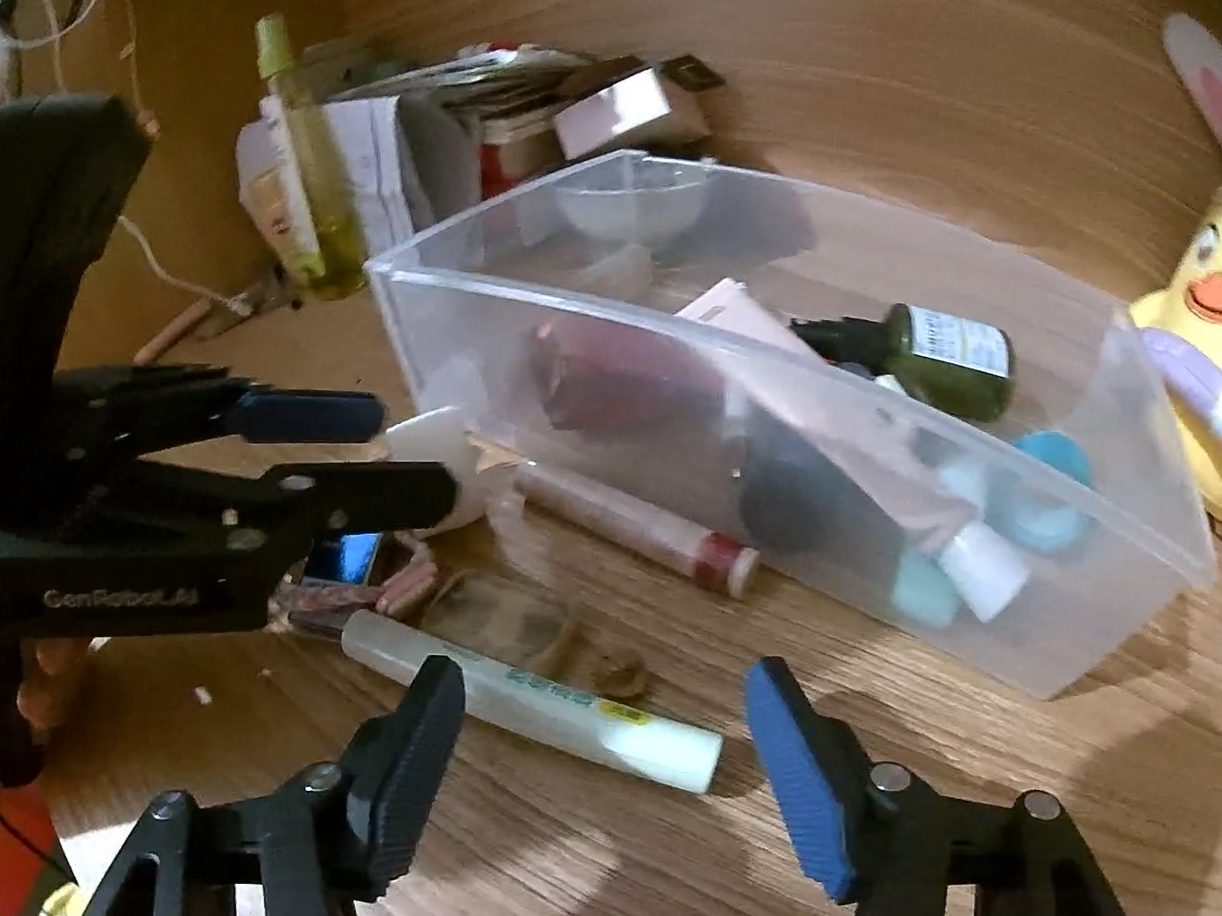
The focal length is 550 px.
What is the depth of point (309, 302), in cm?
33.8
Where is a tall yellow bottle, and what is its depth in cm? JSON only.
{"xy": [308, 162], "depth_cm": 25.6}
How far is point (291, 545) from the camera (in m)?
0.107
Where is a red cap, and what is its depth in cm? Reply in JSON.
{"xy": [720, 564], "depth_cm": 15.2}
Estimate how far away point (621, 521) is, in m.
0.166
